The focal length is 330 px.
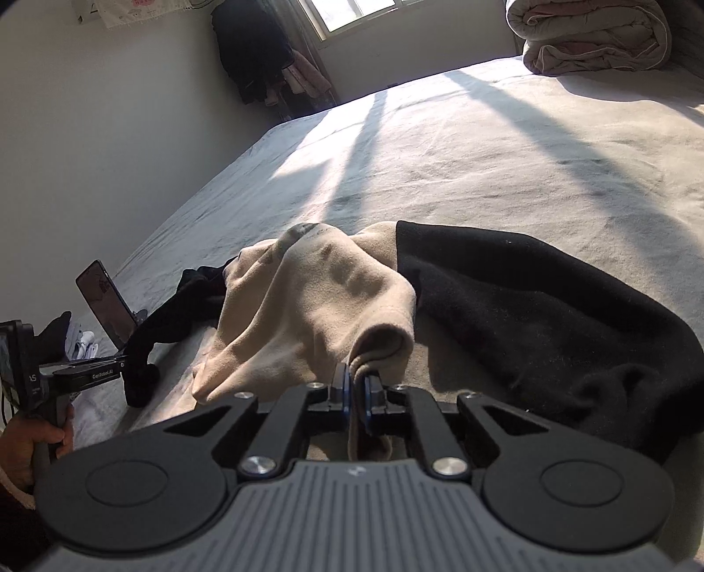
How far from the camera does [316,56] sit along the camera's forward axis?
2.089 m

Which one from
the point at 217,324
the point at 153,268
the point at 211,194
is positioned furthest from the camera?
the point at 211,194

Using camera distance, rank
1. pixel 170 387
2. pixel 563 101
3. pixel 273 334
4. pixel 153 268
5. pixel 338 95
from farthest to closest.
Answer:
pixel 338 95 → pixel 153 268 → pixel 563 101 → pixel 170 387 → pixel 273 334

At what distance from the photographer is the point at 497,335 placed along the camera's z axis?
18.7cm

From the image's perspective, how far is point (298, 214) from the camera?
0.524 metres

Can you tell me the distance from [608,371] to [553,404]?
0.108ft

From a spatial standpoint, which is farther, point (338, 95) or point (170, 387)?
point (338, 95)

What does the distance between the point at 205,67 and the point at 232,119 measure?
1.626 feet

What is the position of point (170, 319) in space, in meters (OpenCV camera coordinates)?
(-0.236, 0.035, 0.375)

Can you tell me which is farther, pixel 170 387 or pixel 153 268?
pixel 153 268

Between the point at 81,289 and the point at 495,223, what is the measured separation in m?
0.665

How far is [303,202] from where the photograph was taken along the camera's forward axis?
1.845ft

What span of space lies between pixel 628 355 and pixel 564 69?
2.858 feet

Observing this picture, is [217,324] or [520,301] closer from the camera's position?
[520,301]

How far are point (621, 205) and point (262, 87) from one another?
2531mm

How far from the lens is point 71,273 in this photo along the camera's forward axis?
1196 millimetres

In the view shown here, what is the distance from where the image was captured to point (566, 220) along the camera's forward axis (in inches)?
9.73

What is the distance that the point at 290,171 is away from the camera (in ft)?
2.592

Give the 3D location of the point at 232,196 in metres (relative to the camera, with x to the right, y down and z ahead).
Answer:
(-0.354, -0.279, 0.887)

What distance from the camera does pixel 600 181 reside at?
257mm

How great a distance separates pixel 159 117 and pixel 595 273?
226.5 centimetres

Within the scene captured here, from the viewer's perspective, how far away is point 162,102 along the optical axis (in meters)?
1.592

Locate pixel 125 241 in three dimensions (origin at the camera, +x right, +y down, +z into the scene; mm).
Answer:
(-1259, -281, 1475)
